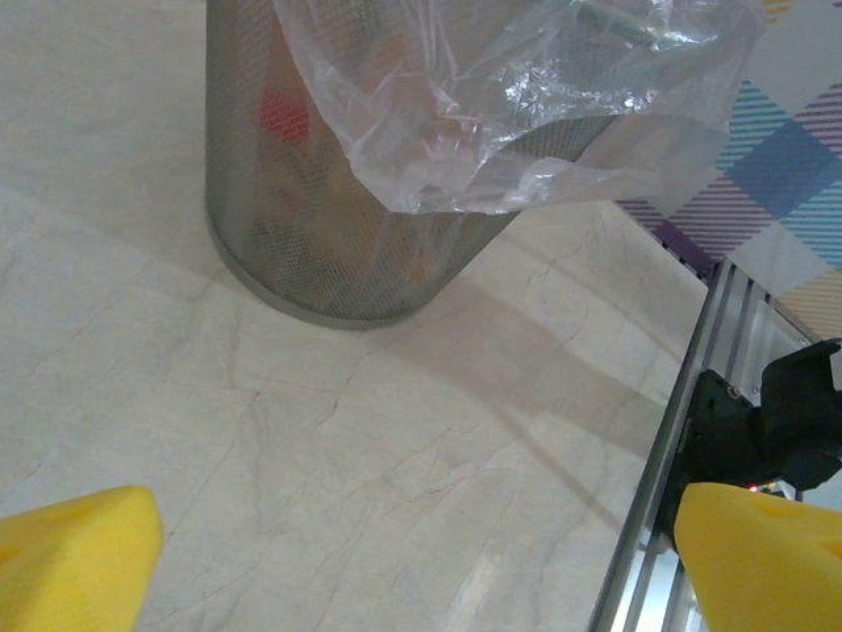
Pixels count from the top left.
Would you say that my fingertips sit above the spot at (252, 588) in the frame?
yes
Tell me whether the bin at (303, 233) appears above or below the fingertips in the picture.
above
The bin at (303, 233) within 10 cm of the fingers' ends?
no
